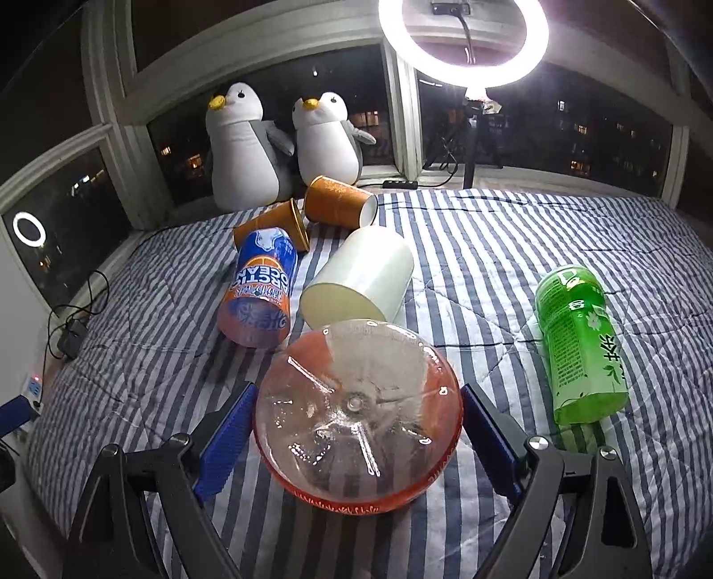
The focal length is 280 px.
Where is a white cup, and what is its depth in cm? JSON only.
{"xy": [362, 282], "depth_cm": 18.3}
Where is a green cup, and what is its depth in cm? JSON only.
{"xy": [588, 382], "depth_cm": 11.6}
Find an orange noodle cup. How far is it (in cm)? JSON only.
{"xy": [333, 201], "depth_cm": 33.3}
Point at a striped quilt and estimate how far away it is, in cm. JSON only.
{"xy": [154, 364], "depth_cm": 23.6}
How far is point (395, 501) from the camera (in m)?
0.073
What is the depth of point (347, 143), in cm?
42.9
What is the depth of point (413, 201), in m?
0.402
